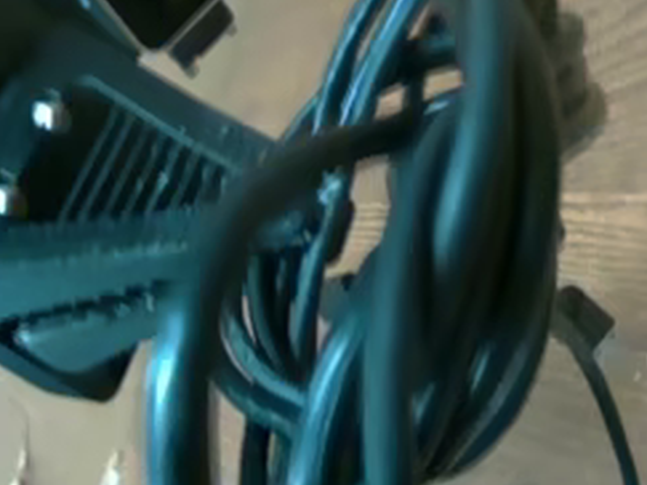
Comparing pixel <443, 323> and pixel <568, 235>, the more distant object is pixel <568, 235>.
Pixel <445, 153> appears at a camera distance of eighty-nine millimetres.
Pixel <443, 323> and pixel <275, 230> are seventy-four millimetres apart.
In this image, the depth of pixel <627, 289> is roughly four hundred thirty-six millimetres.
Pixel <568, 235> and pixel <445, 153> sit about four hundred fourteen millimetres from each other.
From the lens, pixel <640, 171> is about four hundred fifty-three millimetres away.
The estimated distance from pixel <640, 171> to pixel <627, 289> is sixty-five millimetres.
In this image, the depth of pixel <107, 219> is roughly one hundred sixty-eight millimetres.
